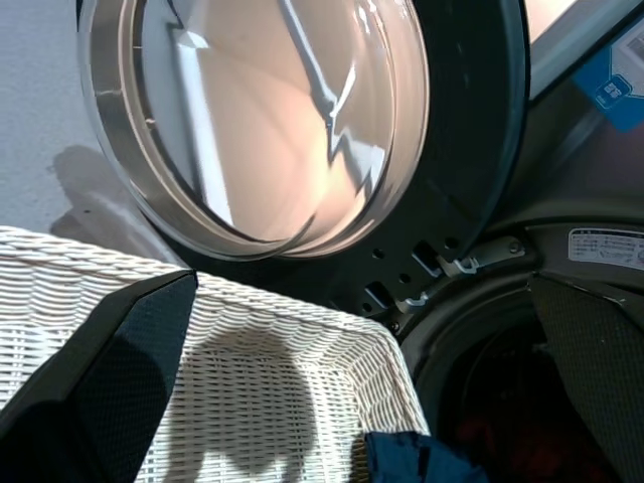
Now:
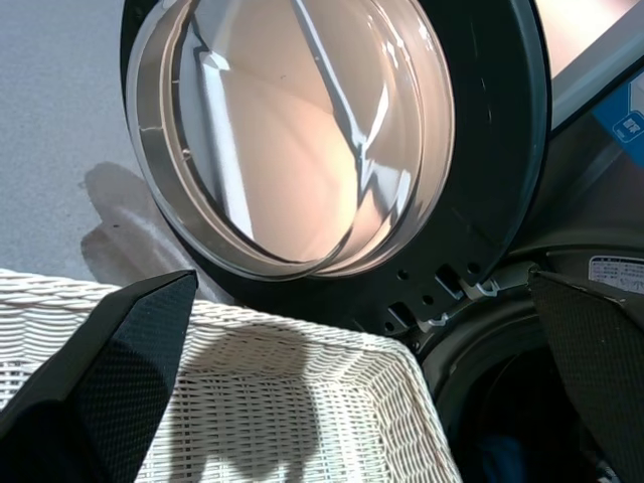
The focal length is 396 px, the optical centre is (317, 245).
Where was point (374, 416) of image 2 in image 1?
[354, 399]
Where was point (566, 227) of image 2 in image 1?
[545, 200]
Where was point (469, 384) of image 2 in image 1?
[449, 365]
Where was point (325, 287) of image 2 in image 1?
[297, 268]
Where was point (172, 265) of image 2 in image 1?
[149, 251]
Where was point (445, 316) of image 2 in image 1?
[424, 295]
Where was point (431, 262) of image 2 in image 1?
[407, 238]
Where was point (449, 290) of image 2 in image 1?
[427, 267]
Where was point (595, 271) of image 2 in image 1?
[574, 244]
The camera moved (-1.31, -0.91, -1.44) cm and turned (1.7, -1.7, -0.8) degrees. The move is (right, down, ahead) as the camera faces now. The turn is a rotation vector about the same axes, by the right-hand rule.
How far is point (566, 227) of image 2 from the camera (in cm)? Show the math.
Same point in image 1: (545, 200)
Lens distortion: small
Without the rotation = (545, 200) rotated by (-1.7, 1.7, 0.8) degrees = (561, 214)
Shift in y = 214 - 227 = -13 px
Pixels from centre = 214 - 245 = -31 px
Depth = (focal length * move down - pixels from centre * move ahead) / shift = (396 * (-0.91) - (-31) * (-1.44)) / (-13) = (-360.36 - 44.64) / (-13) = -405 / (-13) = 31.2 cm
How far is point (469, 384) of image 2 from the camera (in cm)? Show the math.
Same point in image 1: (449, 365)
Lens distortion: small
Without the rotation = (449, 365) rotated by (-1.7, 1.7, 0.8) degrees = (462, 381)
Shift in x = 462 - 469 = -7 px, too small to triangulate
Depth ~ 37.7 cm
